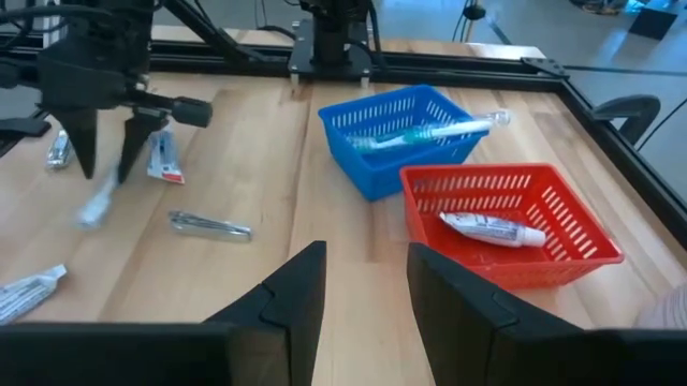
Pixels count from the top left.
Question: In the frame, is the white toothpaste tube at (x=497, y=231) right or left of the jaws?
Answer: Right.

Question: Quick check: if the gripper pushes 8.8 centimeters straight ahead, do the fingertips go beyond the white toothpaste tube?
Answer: No.

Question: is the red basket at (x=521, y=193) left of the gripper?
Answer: No.

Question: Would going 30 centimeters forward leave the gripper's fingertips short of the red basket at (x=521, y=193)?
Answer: No.

